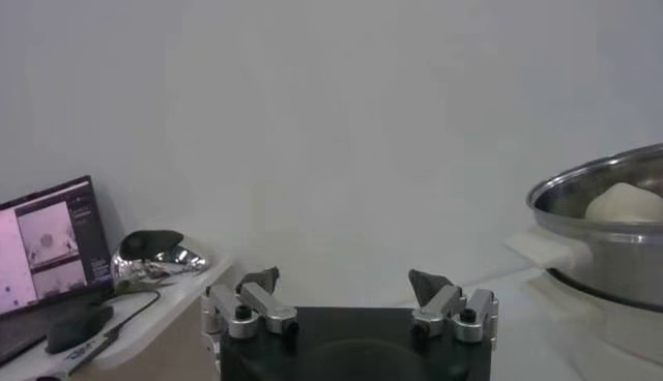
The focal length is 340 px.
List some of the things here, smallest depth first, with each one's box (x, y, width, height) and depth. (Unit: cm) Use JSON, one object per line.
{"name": "shiny silver black object", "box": [527, 144, 136, 167], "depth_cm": 28.0}
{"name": "black cable", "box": [69, 290, 93, 85], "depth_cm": 43.9}
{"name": "black computer mouse", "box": [46, 306, 68, 48], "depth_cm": 47.6}
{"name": "shiny silver black object", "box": [111, 231, 99, 57], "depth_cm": 68.1}
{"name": "laptop", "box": [0, 176, 112, 188], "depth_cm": 74.8}

